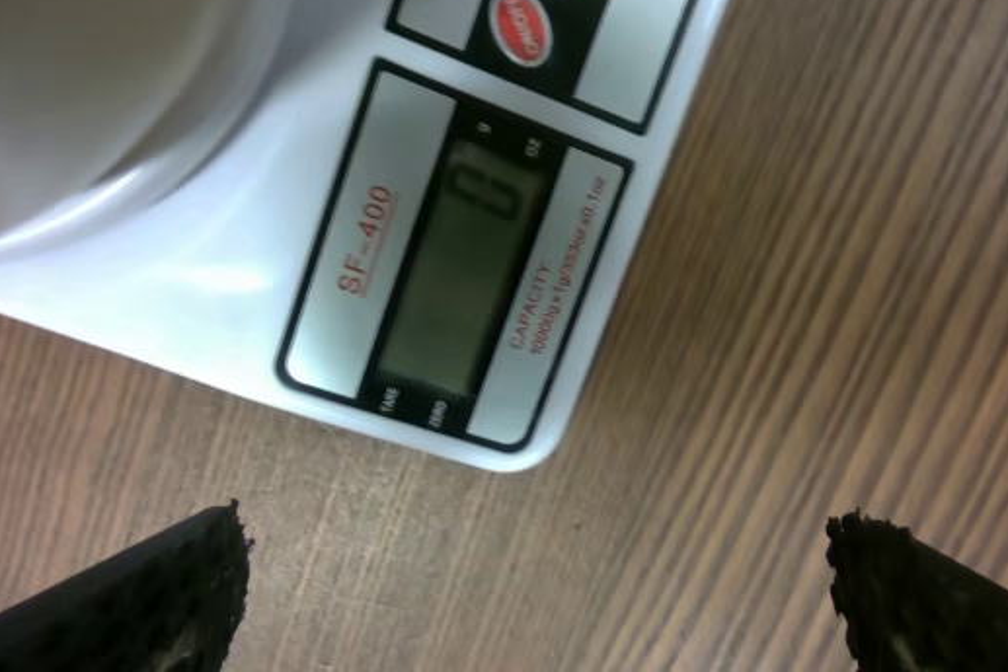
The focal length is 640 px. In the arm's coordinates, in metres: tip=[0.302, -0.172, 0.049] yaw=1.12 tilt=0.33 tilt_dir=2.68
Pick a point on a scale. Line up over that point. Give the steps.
Scale: at (369, 275)
Going straight down, the gripper lands at: (550, 450)
Offset right in the image ≈ -0.037 m
Offset up in the image ≈ 0.039 m
Image right, in the arm's axes = (cos(yaw), sin(yaw)) = (cos(1.12), sin(1.12)) = (0.436, 0.900)
Image up, in the arm's axes = (-sin(yaw), cos(yaw)) = (-0.900, 0.436)
Move = offset right × image right + offset up × image up = -0.037 × (0.436, 0.900) + 0.039 × (-0.900, 0.436) = (-0.051, -0.016) m
Goal = tip + move = (0.302, -0.172) + (-0.051, -0.016) = (0.251, -0.188) m
Length of the move = √((-0.051)² + (-0.016)²) = 0.053 m
Lined up already (within 0.02 m)? 0.053 ≥ 0.02, so no
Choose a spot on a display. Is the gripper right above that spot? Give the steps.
Display: at (457, 293)
Going straight down, the gripper lands at: (550, 450)
Offset right in the image ≈ -0.019 m
Offset up in the image ≈ 0.035 m
Image right, in the arm's axes = (cos(yaw), sin(yaw)) = (cos(1.12), sin(1.12)) = (0.436, 0.900)
Image up, in the arm's axes = (-sin(yaw), cos(yaw)) = (-0.900, 0.436)
Move = offset right × image right + offset up × image up = -0.019 × (0.436, 0.900) + 0.035 × (-0.900, 0.436) = (-0.040, -0.002) m
Goal = tip + move = (0.302, -0.172) + (-0.040, -0.002) = (0.262, -0.174) m
Length of the move = √((-0.040)² + (-0.002)²) = 0.040 m
Lined up (within 0.02 m)? 0.040 ≥ 0.02, so no
